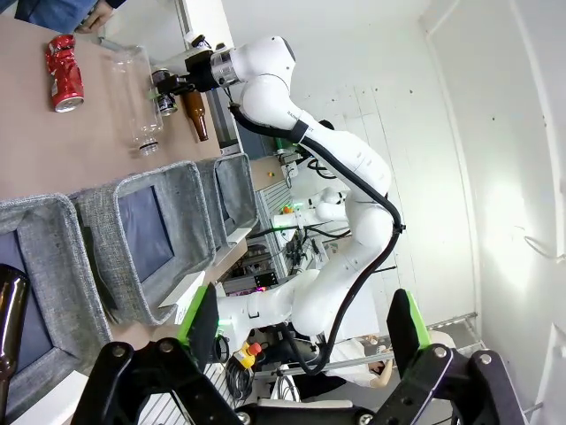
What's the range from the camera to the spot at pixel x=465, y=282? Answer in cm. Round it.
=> 325
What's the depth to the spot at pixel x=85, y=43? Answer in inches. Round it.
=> 19
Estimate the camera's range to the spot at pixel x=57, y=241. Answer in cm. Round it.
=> 32
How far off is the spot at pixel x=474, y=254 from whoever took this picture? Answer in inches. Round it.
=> 123
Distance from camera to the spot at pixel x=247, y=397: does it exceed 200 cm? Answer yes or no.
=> no
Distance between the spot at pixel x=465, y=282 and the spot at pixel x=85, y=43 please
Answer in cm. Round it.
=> 388
